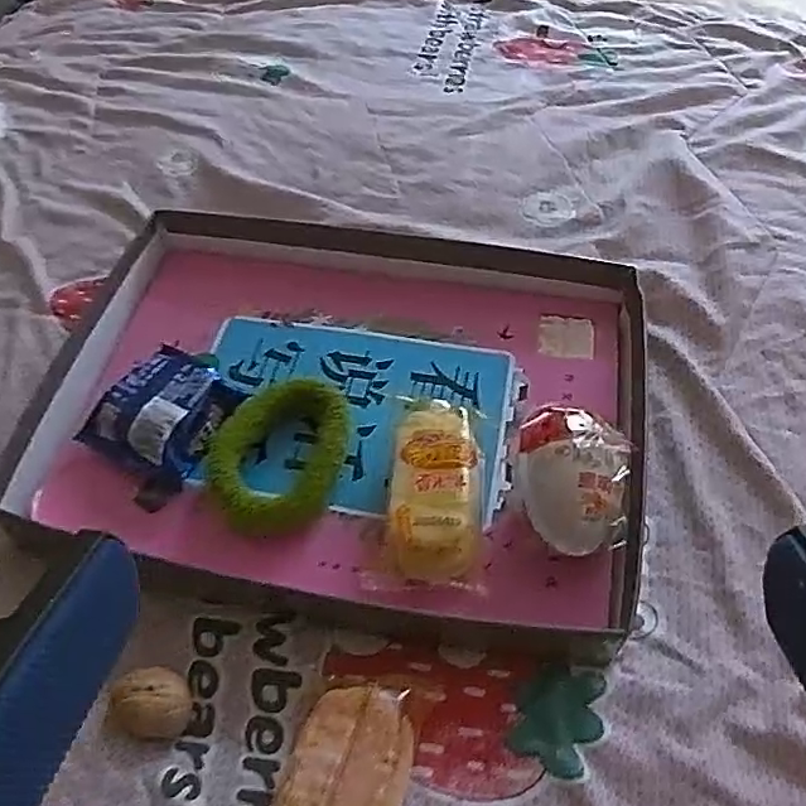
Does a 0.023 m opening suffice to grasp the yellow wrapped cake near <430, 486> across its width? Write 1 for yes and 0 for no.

0

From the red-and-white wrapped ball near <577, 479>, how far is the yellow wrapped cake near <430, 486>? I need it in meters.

0.065 m

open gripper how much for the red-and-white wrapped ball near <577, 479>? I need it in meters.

0.047 m

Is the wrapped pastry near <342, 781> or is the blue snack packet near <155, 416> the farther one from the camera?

the blue snack packet

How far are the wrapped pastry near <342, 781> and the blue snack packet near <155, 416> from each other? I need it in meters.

0.195 m

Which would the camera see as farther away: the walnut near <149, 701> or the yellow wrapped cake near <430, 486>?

the yellow wrapped cake

